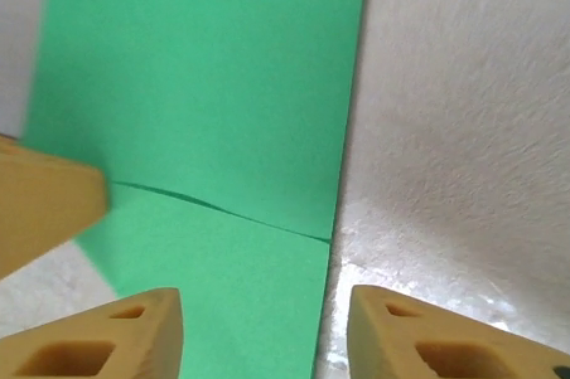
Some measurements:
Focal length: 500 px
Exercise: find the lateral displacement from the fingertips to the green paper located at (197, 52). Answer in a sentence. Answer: The lateral shift required before the jaws line up with the green paper located at (197, 52) is 0.8 inches to the left.
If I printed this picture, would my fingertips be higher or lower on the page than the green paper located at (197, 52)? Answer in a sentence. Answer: The fingertips are lower in the picture.
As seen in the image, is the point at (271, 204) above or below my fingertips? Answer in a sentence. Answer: The point at (271, 204) appears above the fingertips in the image.
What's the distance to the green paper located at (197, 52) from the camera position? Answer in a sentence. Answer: Relative to the camera, the green paper located at (197, 52) sits at a depth of 5.8 inches.
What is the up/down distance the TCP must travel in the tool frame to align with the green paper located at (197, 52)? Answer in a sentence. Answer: In the gripper's frame, the green paper located at (197, 52) sits relative to its pointing line, up or down, at 1.1 inches up.
